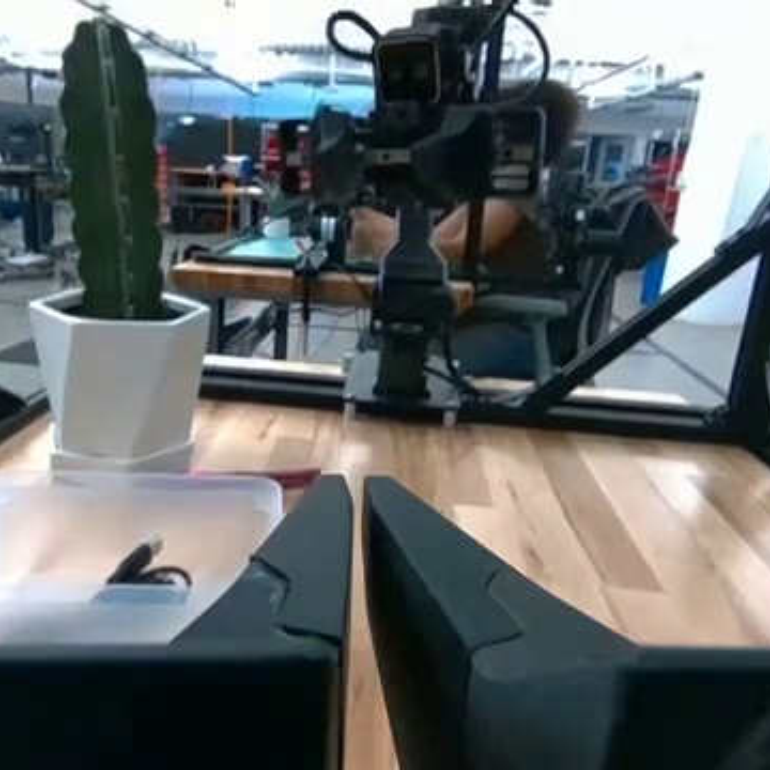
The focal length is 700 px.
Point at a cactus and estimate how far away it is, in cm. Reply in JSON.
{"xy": [105, 99], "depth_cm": 51.3}
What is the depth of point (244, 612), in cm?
6.4
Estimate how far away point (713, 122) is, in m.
4.323
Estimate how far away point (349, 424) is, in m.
0.743
